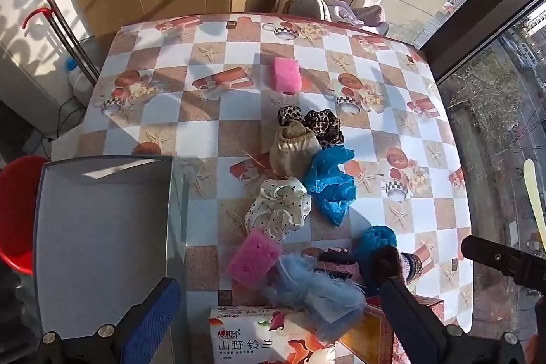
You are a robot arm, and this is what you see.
would the pink sponge be more than 60 mm across
True or false?
Answer: False
Which sits further from the lens, the pink sponge or the white tissue pack?
Answer: The pink sponge
What's the camera's distance to the open grey cardboard box, in mm? Roughly is fine.
Answer: Approx. 278 mm
Quick one: depth of the checkered table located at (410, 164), in mm? Roughly is fine.
Answer: Approx. 396 mm
